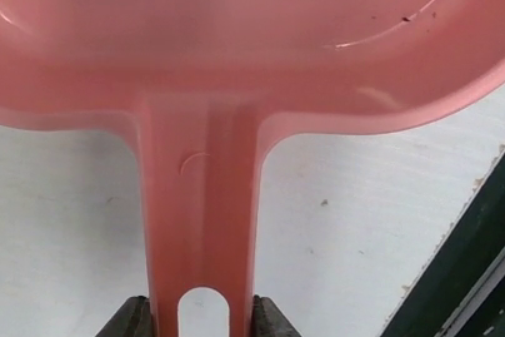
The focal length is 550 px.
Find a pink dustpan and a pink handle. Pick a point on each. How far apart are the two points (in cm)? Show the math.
Pink dustpan: at (210, 44), depth ≈ 12.8 cm
Pink handle: at (199, 150), depth ≈ 11.2 cm
Difference across the image ≈ 2.8 cm
Depth difference = 12.8 - 11.2 = 1.6 cm
Total distance = √(difference across the image² + depth difference²) = √(2.8² + 1.6²) = 3.2 cm
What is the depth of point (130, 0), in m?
0.124
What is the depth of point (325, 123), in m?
0.107
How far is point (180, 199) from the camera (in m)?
0.116
